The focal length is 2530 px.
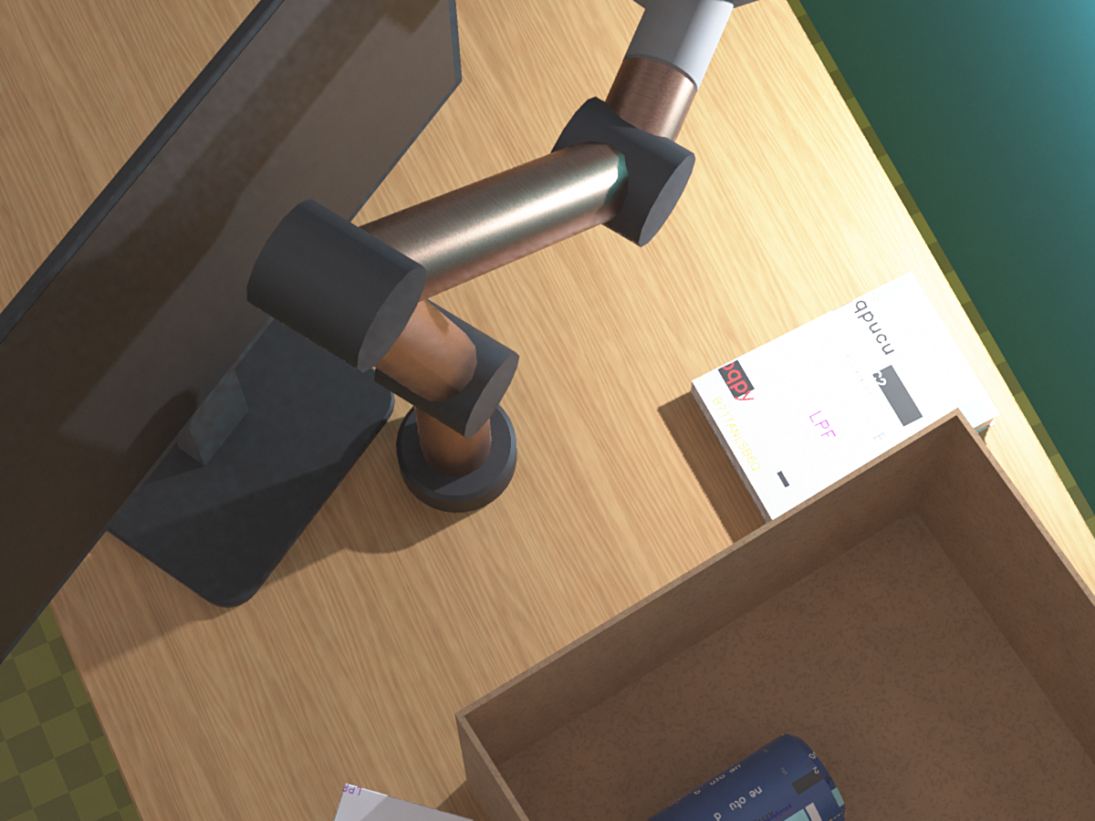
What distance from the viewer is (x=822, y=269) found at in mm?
1991

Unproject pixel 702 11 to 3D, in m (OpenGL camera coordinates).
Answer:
(0.100, 0.259, -1.642)

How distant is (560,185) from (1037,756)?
611 mm

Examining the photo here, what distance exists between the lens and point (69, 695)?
103.10 inches

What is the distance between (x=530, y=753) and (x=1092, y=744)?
16.08 inches

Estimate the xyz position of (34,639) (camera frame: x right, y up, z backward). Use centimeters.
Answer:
(-53.5, -23.9, -263.9)

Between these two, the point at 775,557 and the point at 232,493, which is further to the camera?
the point at 232,493

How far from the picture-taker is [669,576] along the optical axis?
6.260ft

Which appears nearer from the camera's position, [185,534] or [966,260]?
[185,534]

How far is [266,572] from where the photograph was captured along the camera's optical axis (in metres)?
1.901

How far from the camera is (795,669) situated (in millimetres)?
1881

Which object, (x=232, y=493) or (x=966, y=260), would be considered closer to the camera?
(x=232, y=493)

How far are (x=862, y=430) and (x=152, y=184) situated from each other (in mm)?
650

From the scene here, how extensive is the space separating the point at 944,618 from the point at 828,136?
406mm

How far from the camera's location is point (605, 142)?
1605mm

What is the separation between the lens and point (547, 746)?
6.110ft

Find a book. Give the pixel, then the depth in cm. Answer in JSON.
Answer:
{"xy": [838, 394], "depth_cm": 193.1}

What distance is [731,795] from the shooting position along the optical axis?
177.5cm
